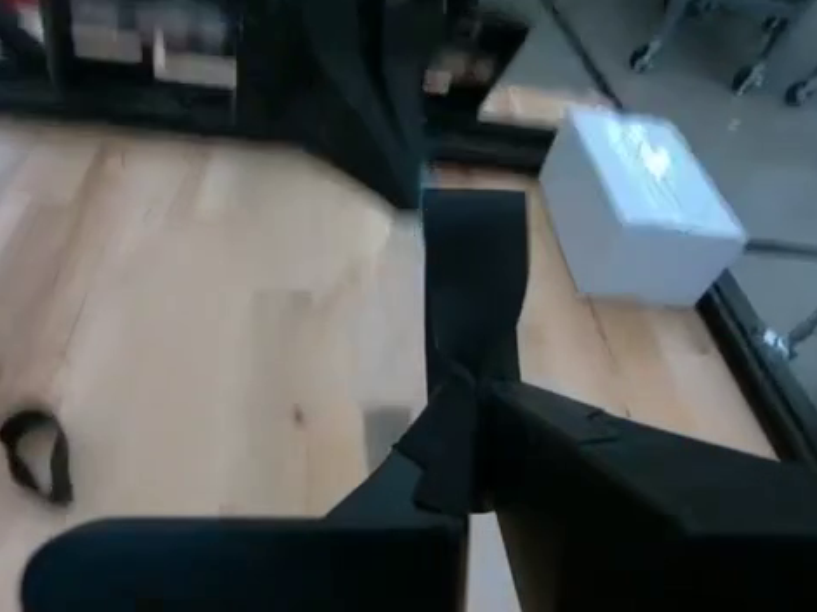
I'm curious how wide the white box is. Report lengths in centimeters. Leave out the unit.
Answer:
16.1
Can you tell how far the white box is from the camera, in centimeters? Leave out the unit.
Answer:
40.5
